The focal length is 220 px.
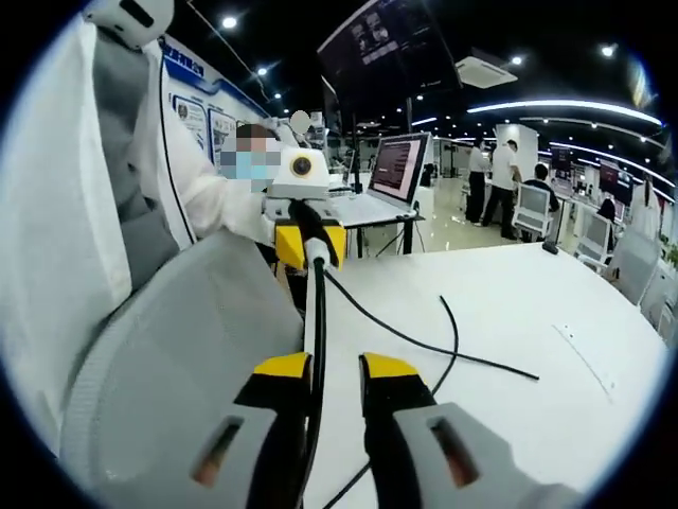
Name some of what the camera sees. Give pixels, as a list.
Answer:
- cable (319, 339)

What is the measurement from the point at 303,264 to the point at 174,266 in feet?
0.578

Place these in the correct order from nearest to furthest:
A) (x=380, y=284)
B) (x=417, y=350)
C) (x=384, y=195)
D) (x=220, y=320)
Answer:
(x=220, y=320), (x=417, y=350), (x=380, y=284), (x=384, y=195)

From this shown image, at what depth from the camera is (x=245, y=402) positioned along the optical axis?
6.2 cm

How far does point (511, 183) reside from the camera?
2445 mm

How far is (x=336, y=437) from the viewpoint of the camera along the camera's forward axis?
0.733 ft

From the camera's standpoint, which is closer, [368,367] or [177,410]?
[368,367]

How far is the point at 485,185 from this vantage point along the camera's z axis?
3.110 meters

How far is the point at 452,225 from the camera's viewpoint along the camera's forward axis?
3365mm

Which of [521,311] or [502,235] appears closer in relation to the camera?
[521,311]

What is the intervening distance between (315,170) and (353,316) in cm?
31.5

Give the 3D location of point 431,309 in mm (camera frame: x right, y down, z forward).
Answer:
(207, 120, 460)

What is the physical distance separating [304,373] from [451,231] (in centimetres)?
351.5

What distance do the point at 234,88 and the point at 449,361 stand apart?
12.766 ft

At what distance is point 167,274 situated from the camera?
0.665 feet

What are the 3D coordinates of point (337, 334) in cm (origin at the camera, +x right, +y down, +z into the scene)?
(-0.3, 15.3, 41.4)

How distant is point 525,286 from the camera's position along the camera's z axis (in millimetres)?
486

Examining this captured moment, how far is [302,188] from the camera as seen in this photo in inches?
10.41
